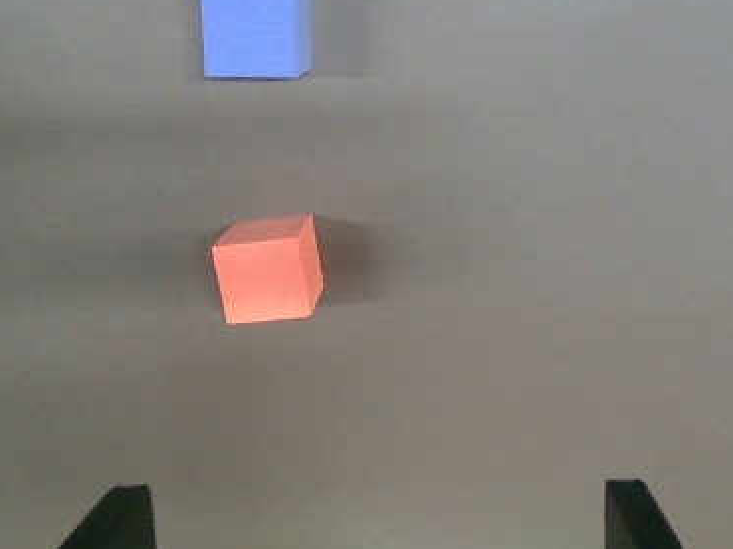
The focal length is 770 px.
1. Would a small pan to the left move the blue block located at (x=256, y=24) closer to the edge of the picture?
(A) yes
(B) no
B
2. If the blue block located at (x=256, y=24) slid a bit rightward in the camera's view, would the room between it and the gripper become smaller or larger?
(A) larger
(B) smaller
B
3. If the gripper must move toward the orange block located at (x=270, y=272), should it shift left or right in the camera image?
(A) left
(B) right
A
